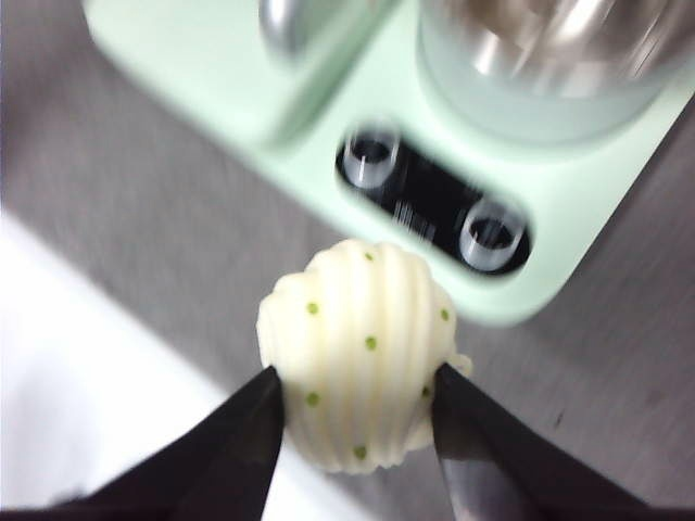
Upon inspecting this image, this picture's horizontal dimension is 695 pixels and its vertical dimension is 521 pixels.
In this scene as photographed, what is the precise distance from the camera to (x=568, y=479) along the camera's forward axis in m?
0.072

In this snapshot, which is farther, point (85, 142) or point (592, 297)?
point (85, 142)

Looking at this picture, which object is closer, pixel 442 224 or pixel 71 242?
pixel 442 224

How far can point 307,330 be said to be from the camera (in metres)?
0.115

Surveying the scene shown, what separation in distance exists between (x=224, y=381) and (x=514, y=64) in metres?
0.288

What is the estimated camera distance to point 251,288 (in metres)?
0.374

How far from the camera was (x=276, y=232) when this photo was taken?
1.238ft

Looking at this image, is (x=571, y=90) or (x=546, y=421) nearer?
(x=571, y=90)

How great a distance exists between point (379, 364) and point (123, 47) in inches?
11.93

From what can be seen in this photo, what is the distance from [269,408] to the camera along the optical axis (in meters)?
0.103

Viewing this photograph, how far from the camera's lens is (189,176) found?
39.4 centimetres

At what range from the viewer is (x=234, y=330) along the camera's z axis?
0.372m

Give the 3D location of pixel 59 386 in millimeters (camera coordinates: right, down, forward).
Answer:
(-232, 100, 384)

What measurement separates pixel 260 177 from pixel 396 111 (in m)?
0.126

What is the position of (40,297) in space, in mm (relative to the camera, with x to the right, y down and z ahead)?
(-255, 32, 398)

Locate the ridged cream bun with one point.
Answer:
[358,353]

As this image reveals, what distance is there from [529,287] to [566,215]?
1.91 inches

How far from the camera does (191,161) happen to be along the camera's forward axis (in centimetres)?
39.5
